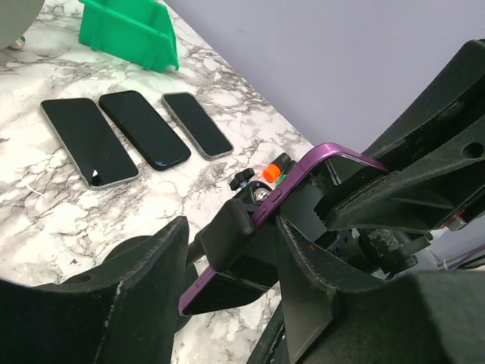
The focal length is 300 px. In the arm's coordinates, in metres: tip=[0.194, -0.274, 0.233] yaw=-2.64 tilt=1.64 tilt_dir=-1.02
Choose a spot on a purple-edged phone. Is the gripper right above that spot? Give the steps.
Purple-edged phone: at (209, 283)
Where the gripper would land: (231, 223)
Gap right in the picture ≈ 0.008 m (measured parallel to the ground, though from here the point appears left of the landing spot)
Gap up in the picture ≈ -0.012 m
Picture right, in the arm's axes = (cos(yaw), sin(yaw)) = (cos(-2.64), sin(-2.64)) = (-0.877, -0.481)
Picture up, in the arm's axes = (-sin(yaw), cos(yaw)) = (0.481, -0.877)
Move = gap right * picture right + gap up * picture up = 0.008 * (-0.877, -0.481) + (-0.012) * (0.481, -0.877) = (-0.013, 0.007) m
New position = tip + move = (0.194, -0.274) + (-0.013, 0.007) = (0.181, -0.267) m
Length of the move = sqrt((-0.013)^2 + 0.007^2) = 0.015 m
Lined up (within 0.02 m)? 0.015 < 0.02, so yes
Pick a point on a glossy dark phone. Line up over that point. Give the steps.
Glossy dark phone: at (211, 143)
Where the gripper would land: (231, 223)
Gap right in the picture ≈ 0.053 m (measured parallel to the ground, though from here the point appears left of the landing spot)
Gap up in the picture ≈ 0.326 m
Picture right, in the arm's axes = (cos(yaw), sin(yaw)) = (cos(-2.64), sin(-2.64)) = (-0.877, -0.481)
Picture up, in the arm's axes = (-sin(yaw), cos(yaw)) = (0.481, -0.877)
Move = gap right * picture right + gap up * picture up = 0.053 * (-0.877, -0.481) + 0.326 * (0.481, -0.877) = (0.110, -0.311) m
New position = tip + move = (0.194, -0.274) + (0.110, -0.311) = (0.304, -0.585) m
Length of the move = sqrt(0.110^2 + (-0.311)^2) = 0.330 m
Lined up to begin with (within 0.02 m)? 0.330 >= 0.02, so no
